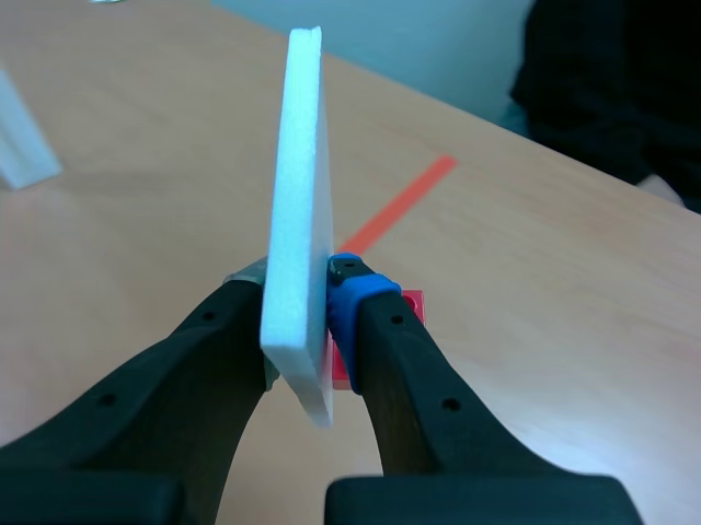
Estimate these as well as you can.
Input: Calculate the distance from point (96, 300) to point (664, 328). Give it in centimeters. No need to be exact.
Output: About 47 centimeters.
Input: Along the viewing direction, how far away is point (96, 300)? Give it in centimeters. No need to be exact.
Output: Estimated at 35 centimeters.
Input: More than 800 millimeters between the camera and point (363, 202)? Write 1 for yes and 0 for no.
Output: 0
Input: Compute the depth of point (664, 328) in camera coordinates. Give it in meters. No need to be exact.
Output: Its depth is about 0.36 meters.
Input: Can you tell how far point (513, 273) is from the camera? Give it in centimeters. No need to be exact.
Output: Roughly 39 centimeters from the viewpoint.
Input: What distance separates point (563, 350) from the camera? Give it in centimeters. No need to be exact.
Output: Roughly 34 centimeters from the viewpoint.
